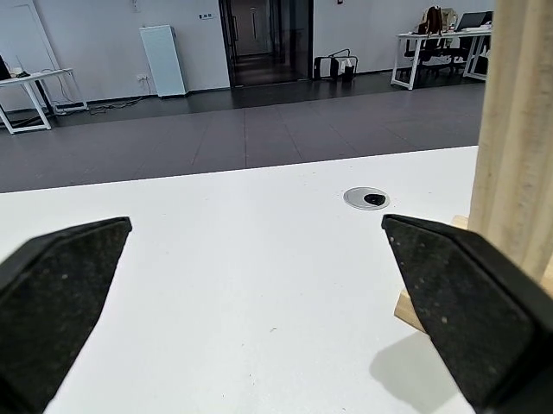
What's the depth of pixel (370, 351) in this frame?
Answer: 19.8 centimeters
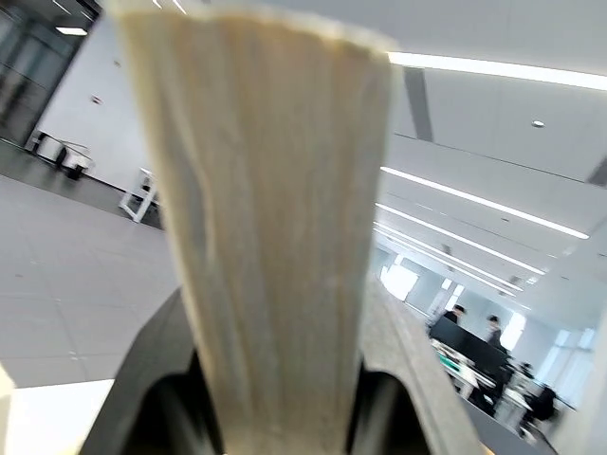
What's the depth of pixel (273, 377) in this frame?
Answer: 6.0 centimeters
